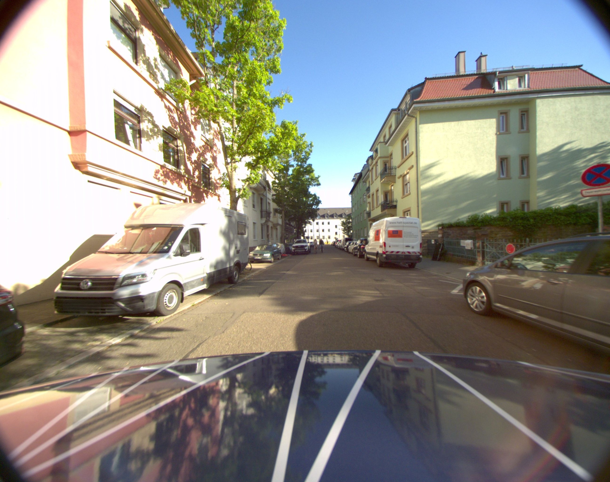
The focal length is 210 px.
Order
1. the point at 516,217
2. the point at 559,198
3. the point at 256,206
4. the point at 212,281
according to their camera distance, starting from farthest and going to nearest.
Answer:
1. the point at 256,206
2. the point at 559,198
3. the point at 516,217
4. the point at 212,281

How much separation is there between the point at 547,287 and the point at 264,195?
2728cm

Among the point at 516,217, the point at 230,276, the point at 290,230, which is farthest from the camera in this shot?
the point at 290,230

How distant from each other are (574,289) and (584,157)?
2128 centimetres

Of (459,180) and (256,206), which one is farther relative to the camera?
(256,206)

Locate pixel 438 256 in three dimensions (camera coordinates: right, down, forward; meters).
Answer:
(8.21, 0.83, 13.32)

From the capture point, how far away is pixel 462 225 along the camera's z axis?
42.4 feet

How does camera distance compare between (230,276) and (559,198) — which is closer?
(230,276)

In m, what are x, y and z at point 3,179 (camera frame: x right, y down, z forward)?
(-7.13, -1.49, 5.05)

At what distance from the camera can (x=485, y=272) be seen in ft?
13.9

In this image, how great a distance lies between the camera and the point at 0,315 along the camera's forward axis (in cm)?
251

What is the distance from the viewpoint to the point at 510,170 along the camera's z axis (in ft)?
51.4

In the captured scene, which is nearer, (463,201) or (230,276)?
(230,276)

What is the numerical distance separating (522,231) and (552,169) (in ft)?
22.9

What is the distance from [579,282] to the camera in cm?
259

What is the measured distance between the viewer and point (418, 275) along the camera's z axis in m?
9.59

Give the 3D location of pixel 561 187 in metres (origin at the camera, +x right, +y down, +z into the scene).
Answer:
(17.87, -3.90, 14.97)

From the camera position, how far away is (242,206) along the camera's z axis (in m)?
20.0

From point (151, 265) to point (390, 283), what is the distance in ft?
23.5

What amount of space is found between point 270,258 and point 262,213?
1353cm

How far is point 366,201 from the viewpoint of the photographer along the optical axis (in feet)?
118

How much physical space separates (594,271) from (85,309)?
7.62m

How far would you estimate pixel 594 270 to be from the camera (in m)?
2.61
